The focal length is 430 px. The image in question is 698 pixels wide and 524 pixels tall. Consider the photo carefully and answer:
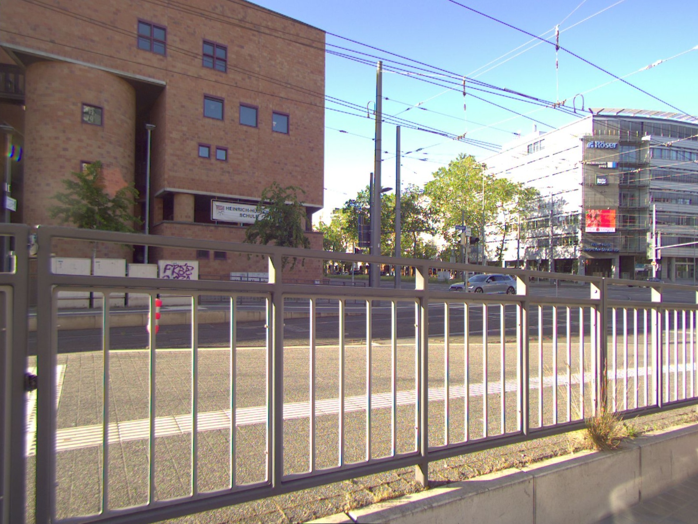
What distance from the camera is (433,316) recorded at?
41.6 ft

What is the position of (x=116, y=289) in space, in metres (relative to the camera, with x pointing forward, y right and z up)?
(12.34, -6.78, -0.76)

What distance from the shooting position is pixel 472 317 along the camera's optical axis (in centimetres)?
1263

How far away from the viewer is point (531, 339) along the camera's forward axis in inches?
290

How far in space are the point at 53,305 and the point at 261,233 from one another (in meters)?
15.3

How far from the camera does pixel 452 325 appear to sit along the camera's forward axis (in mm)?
10645

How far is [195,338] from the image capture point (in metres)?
8.25

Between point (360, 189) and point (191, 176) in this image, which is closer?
point (191, 176)

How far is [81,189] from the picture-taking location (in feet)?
65.7

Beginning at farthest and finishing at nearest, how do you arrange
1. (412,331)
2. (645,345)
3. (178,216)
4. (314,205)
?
(314,205), (178,216), (412,331), (645,345)

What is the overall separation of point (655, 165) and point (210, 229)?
69605 mm

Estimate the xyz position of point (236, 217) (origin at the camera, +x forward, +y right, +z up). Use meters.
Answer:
(30.66, -8.10, 3.06)

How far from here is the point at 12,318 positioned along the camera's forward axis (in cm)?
889

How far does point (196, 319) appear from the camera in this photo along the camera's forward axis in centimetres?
1091

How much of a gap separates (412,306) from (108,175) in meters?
21.0

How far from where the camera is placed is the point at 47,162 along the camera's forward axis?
24.5 m

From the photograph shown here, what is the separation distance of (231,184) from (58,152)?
1027 centimetres

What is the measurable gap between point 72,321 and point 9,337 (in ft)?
4.03

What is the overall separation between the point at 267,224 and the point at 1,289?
17.2 meters

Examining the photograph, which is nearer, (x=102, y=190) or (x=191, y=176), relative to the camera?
(x=102, y=190)

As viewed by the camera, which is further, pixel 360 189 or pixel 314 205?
pixel 360 189

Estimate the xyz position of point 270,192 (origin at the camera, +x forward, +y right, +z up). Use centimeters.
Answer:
(2597, -477, 405)

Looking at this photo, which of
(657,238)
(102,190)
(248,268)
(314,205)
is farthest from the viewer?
(657,238)
